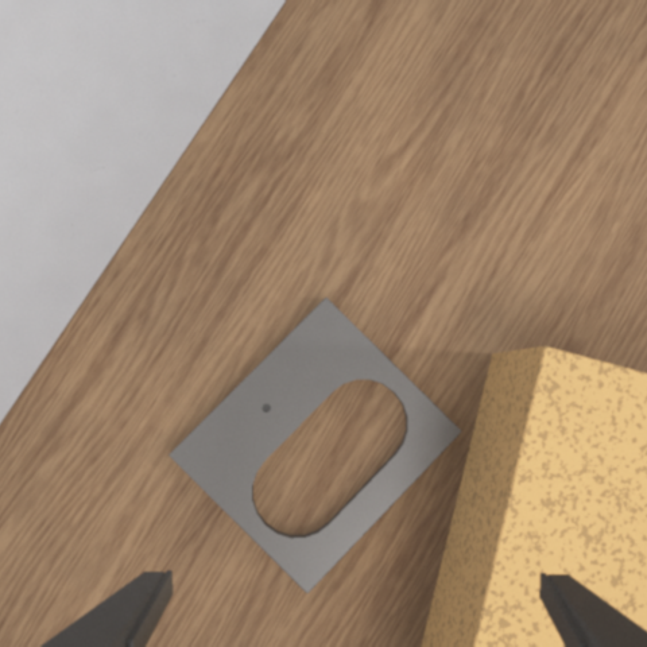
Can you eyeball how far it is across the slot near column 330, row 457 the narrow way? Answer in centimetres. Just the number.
5.3
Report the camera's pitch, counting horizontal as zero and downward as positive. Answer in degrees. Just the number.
85
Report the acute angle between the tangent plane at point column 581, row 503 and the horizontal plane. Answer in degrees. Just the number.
0
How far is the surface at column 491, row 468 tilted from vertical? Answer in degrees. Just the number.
0
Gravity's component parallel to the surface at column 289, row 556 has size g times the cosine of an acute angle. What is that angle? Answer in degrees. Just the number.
90
